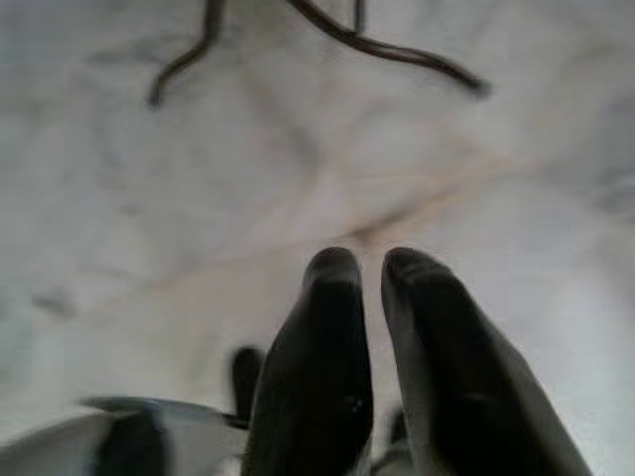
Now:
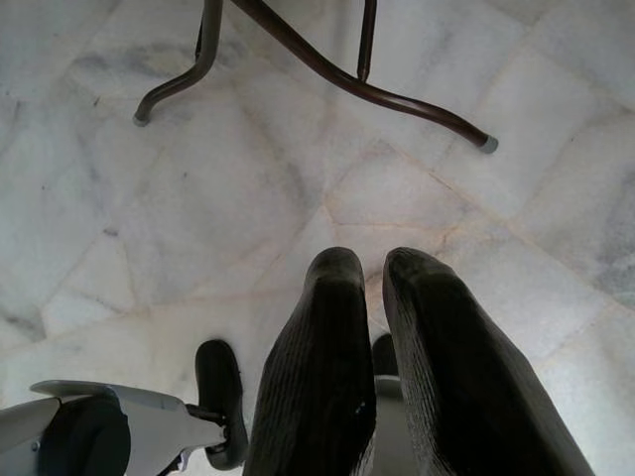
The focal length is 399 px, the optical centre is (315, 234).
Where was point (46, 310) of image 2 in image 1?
[73, 289]
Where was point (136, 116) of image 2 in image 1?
[148, 99]
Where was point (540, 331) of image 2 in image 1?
[549, 257]
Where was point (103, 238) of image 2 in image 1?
[124, 216]
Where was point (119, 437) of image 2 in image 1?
moved
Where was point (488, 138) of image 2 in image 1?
[482, 83]
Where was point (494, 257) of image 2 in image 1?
[498, 192]
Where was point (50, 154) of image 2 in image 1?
[68, 145]
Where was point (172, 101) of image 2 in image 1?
[180, 85]
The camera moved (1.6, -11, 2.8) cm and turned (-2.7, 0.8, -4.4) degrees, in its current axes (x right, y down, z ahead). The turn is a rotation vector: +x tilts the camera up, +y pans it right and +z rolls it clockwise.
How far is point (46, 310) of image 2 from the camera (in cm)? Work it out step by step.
Match in image 1: (73, 289)
Lens distortion: small
Corrected for the turn = (73, 289) rotated by (2.7, -0.8, 4.4) degrees = (64, 251)
Shift in y = 251 - 310 = -59 px
Pixels from centre = 251 - 234 = 17 px
Depth = (focal length · move down - pixels from centre · move ahead) / shift = (399 · (-11) - 17 · 2.8) / (-59) = (-4389 - 47.6) / (-59) = -4436.6 / (-59) = 75.2 cm
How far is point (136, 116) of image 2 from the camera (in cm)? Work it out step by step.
Match in image 1: (148, 99)
Lens distortion: small
Corrected for the turn = (148, 99) rotated by (2.7, -0.8, 4.4) degrees = (150, 64)
Shift in y = 64 - 116 = -52 px
Pixels from centre = 64 - 234 = -170 px
Depth = (focal length · move down - pixels from centre · move ahead) / shift = (399 · (-11) - (-170) · 2.8) / (-52) = (-4389 - (-476)) / (-52) = -3913 / (-52) = 75.2 cm
